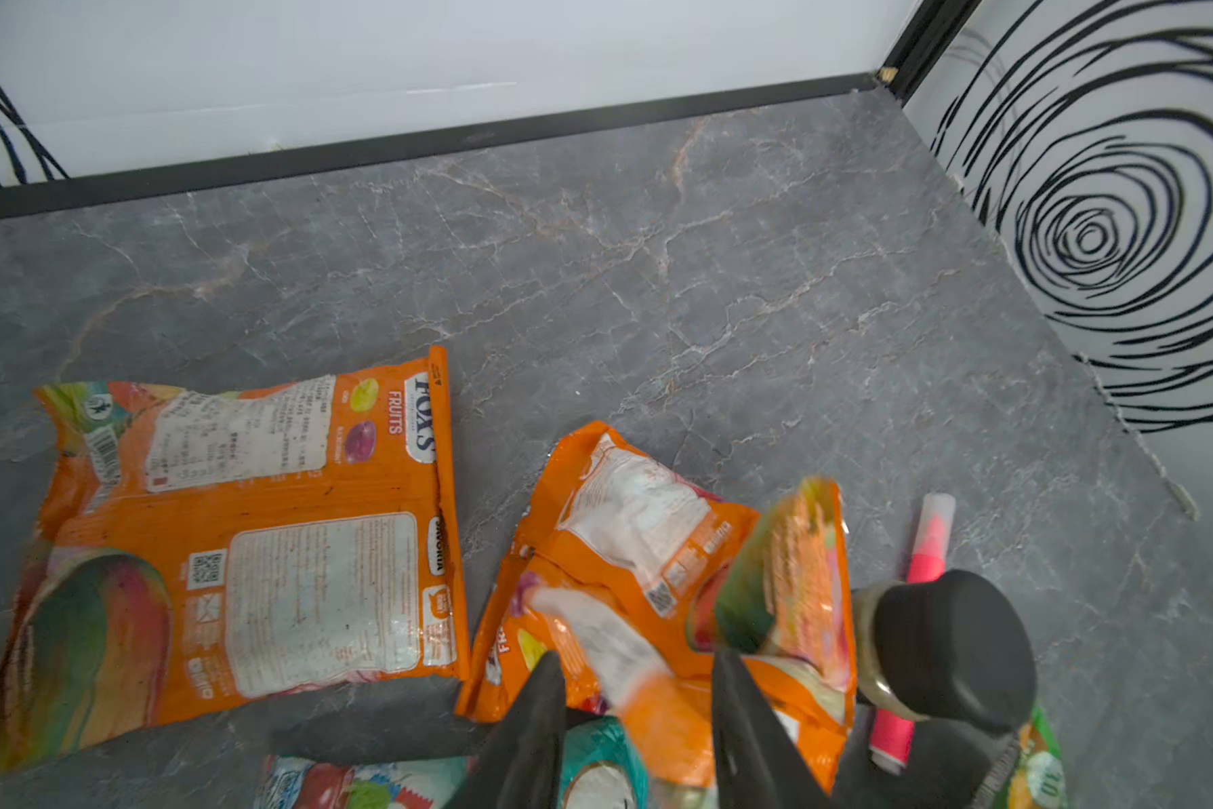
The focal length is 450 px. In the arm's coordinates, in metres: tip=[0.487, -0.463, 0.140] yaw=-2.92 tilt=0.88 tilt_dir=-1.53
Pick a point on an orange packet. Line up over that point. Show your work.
Orange packet: at (245, 561)
Going straight down, the gripper lands at: (592, 647)
Offset right in the picture ≈ -0.126 m
Offset up in the picture ≈ 0.028 m
Picture right, in the arm's axes = (cos(yaw), sin(yaw)) = (cos(-2.92), sin(-2.92)) = (-0.976, -0.220)
Picture up, in the arm's axes = (-sin(yaw), cos(yaw)) = (0.220, -0.976)
Move = offset right × picture right + offset up × picture up = -0.126 × (-0.976, -0.220) + 0.028 × (0.220, -0.976) = (0.129, 0.000) m
New position = tip + move = (0.487, -0.463) + (0.129, 0.000) = (0.616, -0.463) m
Length of the move = √(0.129² + 0.000²) = 0.129 m
Lined up to begin with (within 0.02 m)? 0.129 ≥ 0.02, so no
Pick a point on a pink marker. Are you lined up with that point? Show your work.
Pink marker: at (891, 756)
Going straight down, the gripper lands at: (592, 647)
Offset right in the picture ≈ 0.143 m
Offset up in the picture ≈ -0.048 m
Picture right, in the arm's axes = (cos(yaw), sin(yaw)) = (cos(-2.92), sin(-2.92)) = (-0.976, -0.220)
Picture up, in the arm's axes = (-sin(yaw), cos(yaw)) = (0.220, -0.976)
Move = offset right × picture right + offset up × picture up = 0.143 × (-0.976, -0.220) + (-0.048) × (0.220, -0.976) = (-0.150, 0.015) m
New position = tip + move = (0.487, -0.463) + (-0.150, 0.015) = (0.337, -0.448) m
Length of the move = √((-0.150)² + 0.015²) = 0.151 m
Lined up (within 0.02 m)? 0.151 ≥ 0.02, so no
